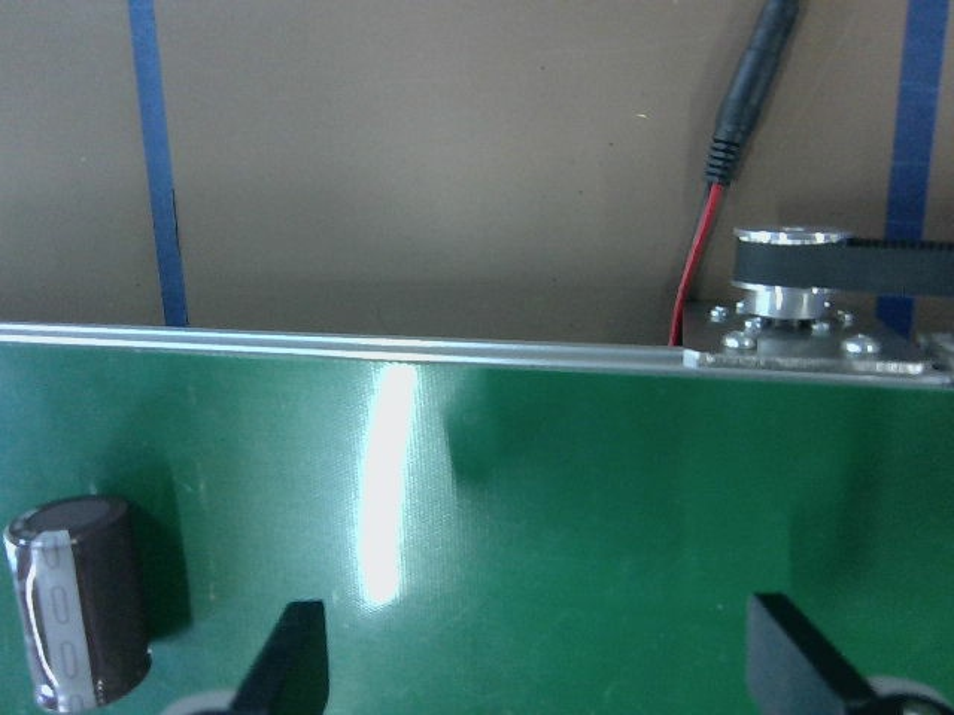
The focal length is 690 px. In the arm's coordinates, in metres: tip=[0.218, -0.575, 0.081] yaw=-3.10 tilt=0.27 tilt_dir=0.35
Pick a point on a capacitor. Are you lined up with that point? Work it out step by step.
Capacitor: pixel (70, 550)
Going straight down, the gripper lands at: (539, 591)
Error right in the picture ≈ -0.119 m
Error up in the picture ≈ 0.008 m
Picture right, in the arm's axes = (cos(yaw), sin(yaw)) = (cos(-3.10), sin(-3.10)) = (-0.999, -0.042)
Picture up, in the arm's axes = (-sin(yaw), cos(yaw)) = (0.042, -0.999)
Move = error right × picture right + error up × picture up = -0.119 × (-0.999, -0.042) + 0.008 × (0.042, -0.999) = (0.119, -0.003) m
New position = tip + move = (0.218, -0.575) + (0.119, -0.003) = (0.337, -0.578) m
Length of the move = √(0.119² + (-0.003)²) = 0.119 m
Lined up (within 0.02 m)? 0.119 ≥ 0.02, so no
